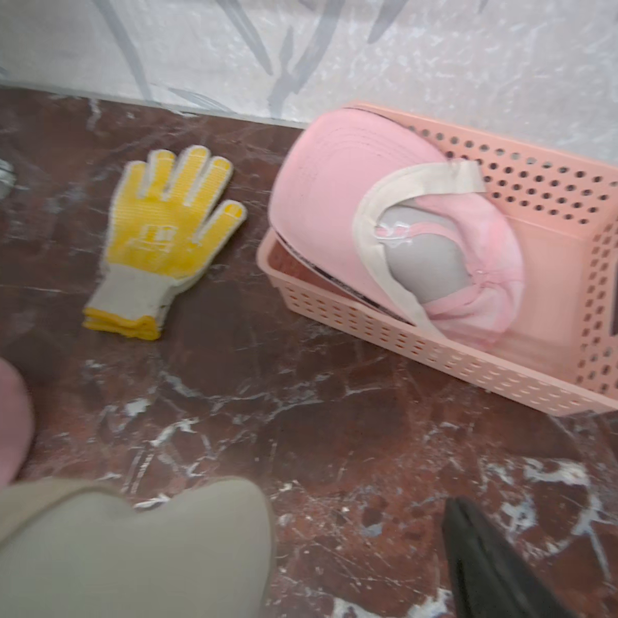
Operator: What translation, sideways and vertical only, points the jaws at the pink baseball cap at (x=360, y=166) (metres)? Roughly is fine.
Robot: 0.02 metres to the right / 0.06 metres up
Operator: Which is nearer the fingertip pads, the yellow glove or the pink basket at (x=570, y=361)?
Robot: the pink basket
Operator: how far is the pink baseball cap at (x=360, y=166) in front of gripper along the direction its pointing
Measure in metres. Roughly is fine.
Robot: about 0.28 metres
